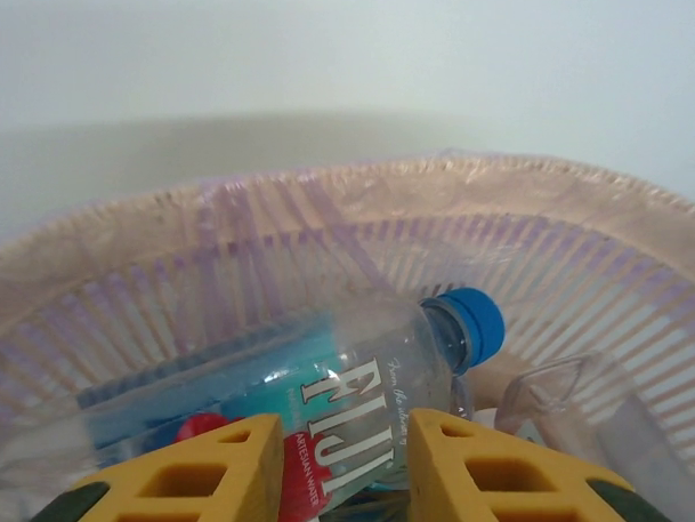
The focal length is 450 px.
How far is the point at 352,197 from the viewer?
0.14 metres

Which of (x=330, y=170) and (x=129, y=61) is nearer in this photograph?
(x=330, y=170)

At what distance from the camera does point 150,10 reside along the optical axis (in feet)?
0.76

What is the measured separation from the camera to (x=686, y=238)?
142 millimetres

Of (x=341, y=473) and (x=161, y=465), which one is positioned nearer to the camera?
(x=161, y=465)

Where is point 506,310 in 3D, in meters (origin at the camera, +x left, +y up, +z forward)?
(-0.066, -0.021, 0.190)

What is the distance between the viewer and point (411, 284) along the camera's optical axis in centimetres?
18.2

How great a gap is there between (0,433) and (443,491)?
0.12m

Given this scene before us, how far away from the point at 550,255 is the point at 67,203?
0.32 m

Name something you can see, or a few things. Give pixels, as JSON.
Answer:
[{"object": "clear blue-capped Fiji bottle", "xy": [352, 392]}]

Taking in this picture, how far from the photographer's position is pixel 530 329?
0.19 meters

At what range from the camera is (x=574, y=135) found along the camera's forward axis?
0.38 meters

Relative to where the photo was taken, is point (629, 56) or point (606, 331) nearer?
point (606, 331)

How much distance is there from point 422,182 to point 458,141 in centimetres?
23.3

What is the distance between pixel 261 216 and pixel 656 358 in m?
0.15

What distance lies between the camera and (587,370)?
18.2cm

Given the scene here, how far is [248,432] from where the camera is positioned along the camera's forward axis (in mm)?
81

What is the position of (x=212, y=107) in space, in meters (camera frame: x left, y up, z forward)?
(0.086, 0.098, 0.286)
